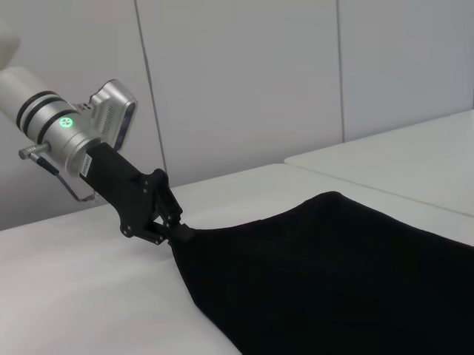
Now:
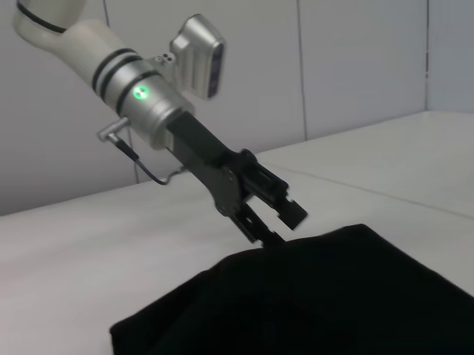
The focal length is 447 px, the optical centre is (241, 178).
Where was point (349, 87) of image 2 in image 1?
[390, 85]
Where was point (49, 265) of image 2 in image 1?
[74, 280]
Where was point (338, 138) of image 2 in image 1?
[378, 139]
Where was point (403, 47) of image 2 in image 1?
[449, 41]
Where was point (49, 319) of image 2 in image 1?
[71, 344]
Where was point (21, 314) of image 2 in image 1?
[43, 337]
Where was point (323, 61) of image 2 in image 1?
[362, 58]
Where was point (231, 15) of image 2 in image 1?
[265, 12]
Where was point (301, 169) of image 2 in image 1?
[339, 175]
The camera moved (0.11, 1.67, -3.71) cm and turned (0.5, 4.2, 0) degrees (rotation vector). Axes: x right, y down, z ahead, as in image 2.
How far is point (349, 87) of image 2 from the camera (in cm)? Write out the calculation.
Match in image 1: (390, 85)
Lens distortion: small
Without the rotation = (390, 85) rotated by (-0.5, -4.2, 0) degrees = (354, 91)
Parallax in x = 354 - 349 = 5 px, too small to triangulate
Depth by eye ≈ 107.0 cm
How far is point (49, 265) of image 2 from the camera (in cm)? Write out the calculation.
Match in image 1: (74, 280)
Lens distortion: small
Without the rotation = (74, 280) rotated by (-0.5, -4.2, 0) degrees = (35, 287)
Parallax in y = 287 - 265 = 22 px
Pixels from centre = 287 - 178 = 109 px
Depth = (focal length × move down - pixels from centre × move ahead) / parallax = (447 × 1.67 - 109 × (-3.71)) / 22 = (746.49 - (-404.39)) / 22 = 1150.88 / 22 = 52.3 cm
